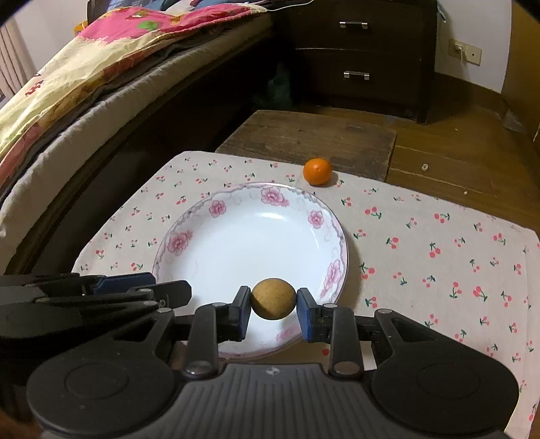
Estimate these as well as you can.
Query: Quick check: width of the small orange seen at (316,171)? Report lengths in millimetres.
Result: The width of the small orange seen at (316,171) is 36 millimetres.
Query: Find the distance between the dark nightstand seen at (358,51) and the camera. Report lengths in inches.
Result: The dark nightstand seen at (358,51) sits 25.7 inches from the camera.
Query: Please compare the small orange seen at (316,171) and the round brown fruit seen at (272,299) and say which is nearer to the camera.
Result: In this photo, of the small orange seen at (316,171) and the round brown fruit seen at (272,299), the one closer to the camera is the round brown fruit.
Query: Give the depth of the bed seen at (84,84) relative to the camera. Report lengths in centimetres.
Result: The range from the camera to the bed seen at (84,84) is 27.5 centimetres.
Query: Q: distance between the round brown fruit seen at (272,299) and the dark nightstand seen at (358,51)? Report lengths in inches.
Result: The real-world distance between the round brown fruit seen at (272,299) and the dark nightstand seen at (358,51) is approximately 35.1 inches.
